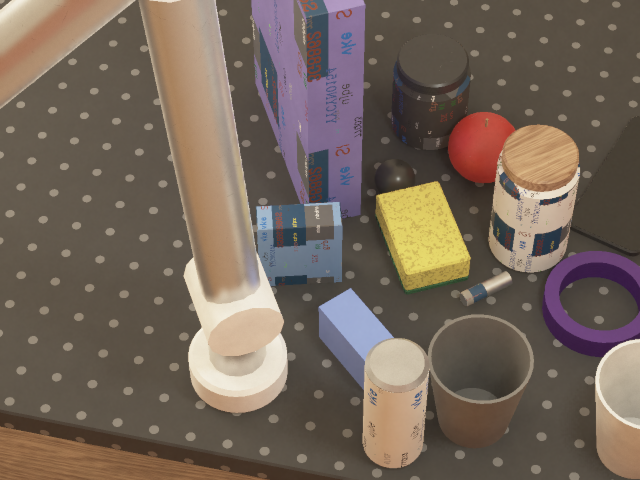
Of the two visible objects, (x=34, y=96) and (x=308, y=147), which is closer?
(x=308, y=147)

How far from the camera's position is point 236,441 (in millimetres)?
1566

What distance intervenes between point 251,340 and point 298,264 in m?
0.153

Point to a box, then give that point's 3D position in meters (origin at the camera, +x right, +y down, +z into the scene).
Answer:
[314, 93], at (-0.005, -0.128, 1.551)

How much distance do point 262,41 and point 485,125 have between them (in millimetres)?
229

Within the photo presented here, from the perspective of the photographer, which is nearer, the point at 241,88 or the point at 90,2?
the point at 90,2

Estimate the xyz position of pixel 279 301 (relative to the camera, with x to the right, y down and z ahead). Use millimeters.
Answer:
(-38, 57, 1655)

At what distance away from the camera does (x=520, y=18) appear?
186.7 centimetres

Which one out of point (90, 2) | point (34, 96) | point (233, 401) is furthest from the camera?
point (34, 96)

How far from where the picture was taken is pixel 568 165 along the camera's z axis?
1.573m

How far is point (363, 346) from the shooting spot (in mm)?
1567

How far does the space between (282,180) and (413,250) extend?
16.9 centimetres

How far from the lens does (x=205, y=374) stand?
1567mm

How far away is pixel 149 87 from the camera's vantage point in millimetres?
1812

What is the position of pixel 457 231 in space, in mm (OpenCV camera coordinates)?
(128, -8, 1658)

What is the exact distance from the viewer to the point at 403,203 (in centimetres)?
167.8

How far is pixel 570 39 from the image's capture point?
184.9 cm

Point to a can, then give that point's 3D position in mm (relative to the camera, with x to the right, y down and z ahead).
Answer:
[395,402], at (62, 133, 1456)

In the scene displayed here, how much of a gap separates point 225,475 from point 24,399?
77.0cm
